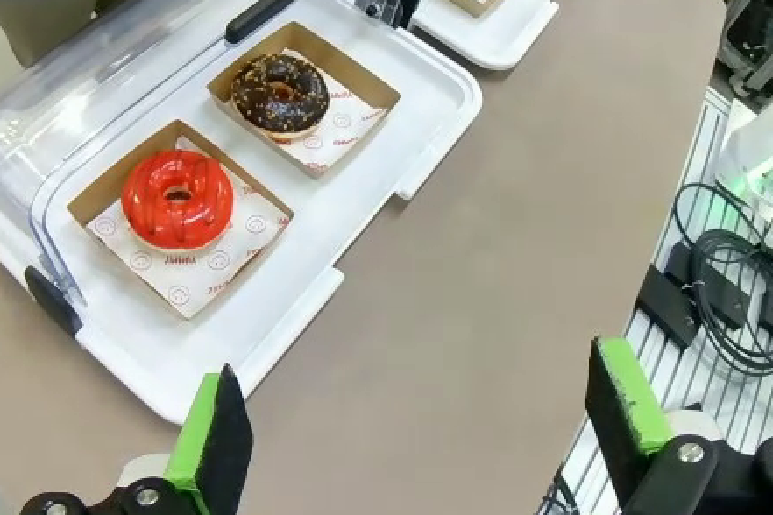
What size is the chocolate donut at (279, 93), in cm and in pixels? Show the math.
Actual size ≈ 9.1 cm
Opposite edges: (241, 70), (321, 117)
Apparent size = √((321 − 241)² + (117 − 70)²) = 93 px
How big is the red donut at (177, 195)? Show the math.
Actual size ≈ 9.2 cm
Opposite edges: (121, 200), (232, 200)
Apparent size = 232 − 121 = 111 px
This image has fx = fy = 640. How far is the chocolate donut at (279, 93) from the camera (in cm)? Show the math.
Depth = focal length × actual size ÷ apparent size = 640 × 9.1 ÷ 93 = 62.6 cm
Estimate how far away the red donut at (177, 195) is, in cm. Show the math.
Depth = focal length × actual size ÷ apparent size = 640 × 9.2 ÷ 111 = 53.0 cm
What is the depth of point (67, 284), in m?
0.403
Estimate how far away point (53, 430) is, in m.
0.417
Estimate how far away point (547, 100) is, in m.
0.713
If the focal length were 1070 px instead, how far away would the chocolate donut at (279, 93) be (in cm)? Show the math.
Depth = focal length × actual size ÷ apparent size = 1070 × 9.1 ÷ 93 = 104.7 cm
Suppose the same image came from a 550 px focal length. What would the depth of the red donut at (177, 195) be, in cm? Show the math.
Depth = focal length × actual size ÷ apparent size = 550 × 9.2 ÷ 111 = 45.6 cm
